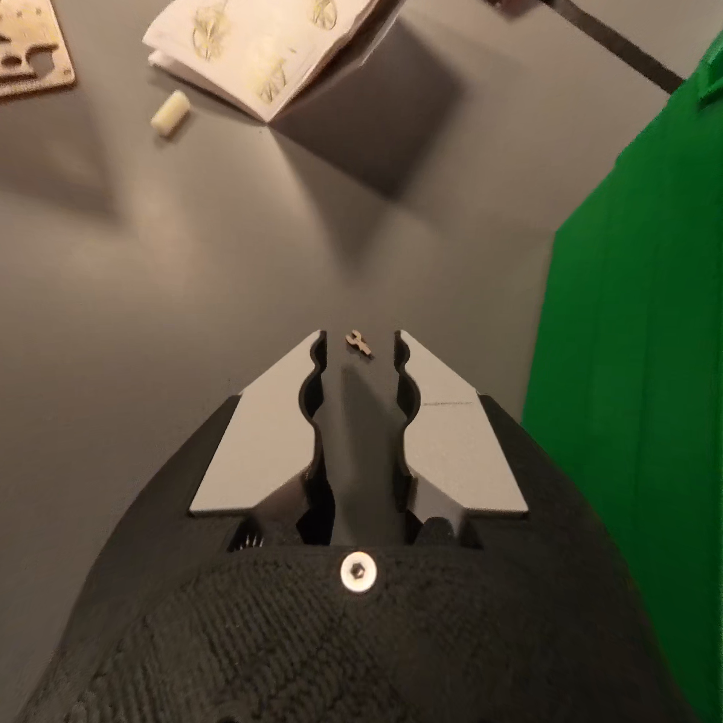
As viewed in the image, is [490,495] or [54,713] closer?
[54,713]

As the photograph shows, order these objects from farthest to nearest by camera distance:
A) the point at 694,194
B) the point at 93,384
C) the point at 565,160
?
the point at 565,160, the point at 93,384, the point at 694,194

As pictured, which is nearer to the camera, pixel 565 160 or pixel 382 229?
pixel 382 229

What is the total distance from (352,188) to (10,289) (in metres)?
0.196

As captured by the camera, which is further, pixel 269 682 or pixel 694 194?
pixel 694 194

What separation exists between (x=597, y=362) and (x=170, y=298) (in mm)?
206

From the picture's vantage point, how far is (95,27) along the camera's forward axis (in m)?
0.204

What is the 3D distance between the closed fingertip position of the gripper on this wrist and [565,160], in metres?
0.209

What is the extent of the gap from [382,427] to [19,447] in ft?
0.568

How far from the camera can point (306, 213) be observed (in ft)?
0.615

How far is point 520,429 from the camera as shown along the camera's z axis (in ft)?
0.270

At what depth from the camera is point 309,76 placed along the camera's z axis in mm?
160

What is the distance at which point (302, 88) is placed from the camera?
0.567 ft

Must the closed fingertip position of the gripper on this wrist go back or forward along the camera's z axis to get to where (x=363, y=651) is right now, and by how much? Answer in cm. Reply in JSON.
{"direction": "back", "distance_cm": 11.1}

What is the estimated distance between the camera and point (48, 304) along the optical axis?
0.159 m

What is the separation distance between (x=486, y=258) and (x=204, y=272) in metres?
0.171

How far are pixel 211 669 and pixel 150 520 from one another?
0.032m

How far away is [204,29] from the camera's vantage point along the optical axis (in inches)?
7.68

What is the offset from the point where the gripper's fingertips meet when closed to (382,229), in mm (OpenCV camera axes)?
(13, -70, 38)

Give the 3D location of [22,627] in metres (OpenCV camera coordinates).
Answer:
(-0.142, 0.111, 0.127)

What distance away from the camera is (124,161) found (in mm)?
183

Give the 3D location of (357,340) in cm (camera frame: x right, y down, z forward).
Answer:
(-0.2, -1.2, 16.9)

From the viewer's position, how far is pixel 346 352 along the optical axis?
17.0 cm

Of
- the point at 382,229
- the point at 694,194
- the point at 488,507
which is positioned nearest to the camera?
the point at 488,507

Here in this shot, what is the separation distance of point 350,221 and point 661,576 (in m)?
0.198

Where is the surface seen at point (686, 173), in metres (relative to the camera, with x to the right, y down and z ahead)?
(0.111, -0.064, 0.103)

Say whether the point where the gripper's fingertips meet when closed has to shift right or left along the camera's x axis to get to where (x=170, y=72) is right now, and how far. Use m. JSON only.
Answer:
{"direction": "left", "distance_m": 0.126}
